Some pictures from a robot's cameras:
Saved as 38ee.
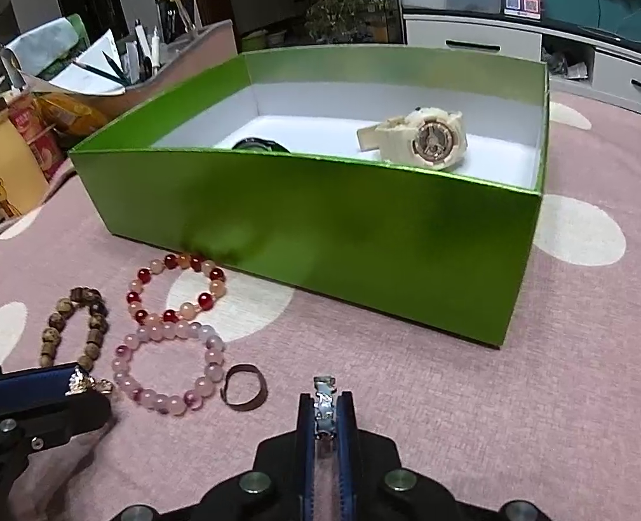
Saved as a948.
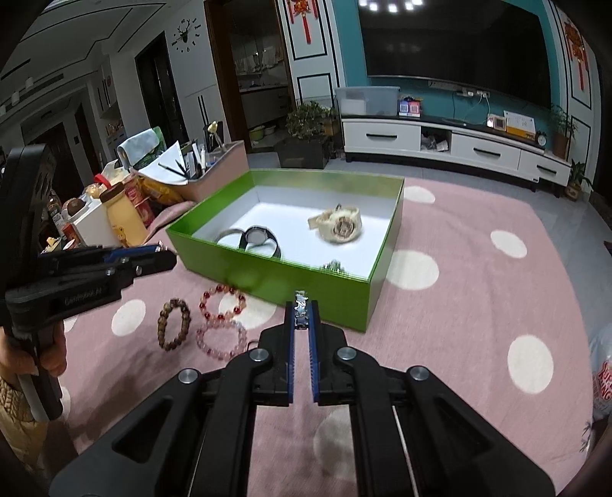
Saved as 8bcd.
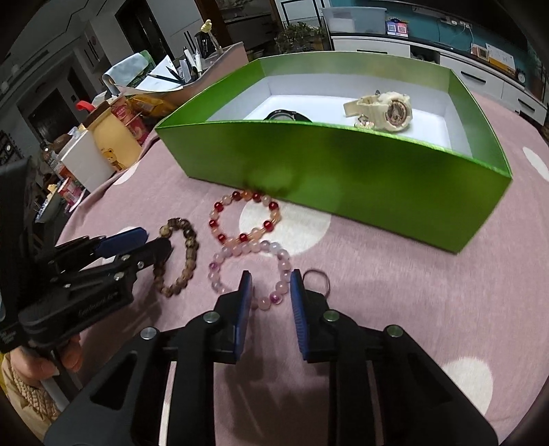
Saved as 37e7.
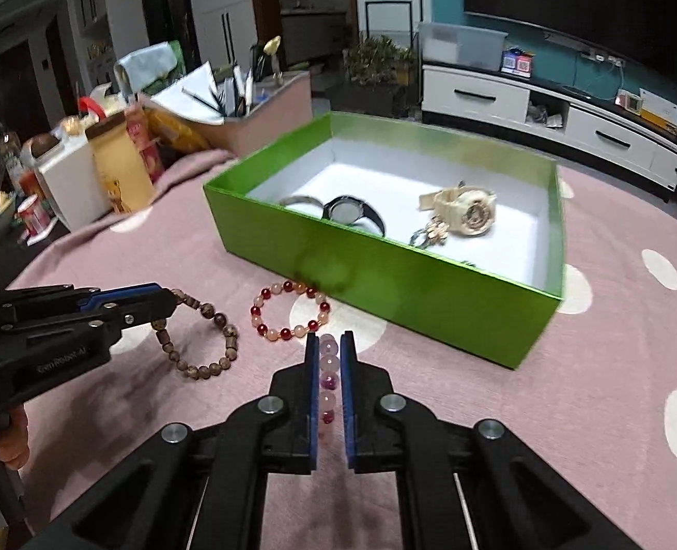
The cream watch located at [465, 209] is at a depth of 26.5 cm.
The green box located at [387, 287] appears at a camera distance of 20.2 cm.
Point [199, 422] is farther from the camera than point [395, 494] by 3.4 cm.
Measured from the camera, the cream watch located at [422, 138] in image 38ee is 24.0 cm away.
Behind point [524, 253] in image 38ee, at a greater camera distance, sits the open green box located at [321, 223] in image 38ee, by 3.9 cm.
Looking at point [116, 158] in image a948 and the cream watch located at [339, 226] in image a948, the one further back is point [116, 158] in image a948.
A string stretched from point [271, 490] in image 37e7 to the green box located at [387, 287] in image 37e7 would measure 14.5 cm.
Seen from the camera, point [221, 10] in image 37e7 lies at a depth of 191.6 cm.
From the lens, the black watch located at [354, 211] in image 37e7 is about 29.4 cm away.
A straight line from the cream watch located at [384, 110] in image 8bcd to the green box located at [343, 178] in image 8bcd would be 12.0 cm long.
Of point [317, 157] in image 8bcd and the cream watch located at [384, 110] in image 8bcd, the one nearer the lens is point [317, 157] in image 8bcd.
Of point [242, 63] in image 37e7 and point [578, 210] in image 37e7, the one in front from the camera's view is point [578, 210] in image 37e7.
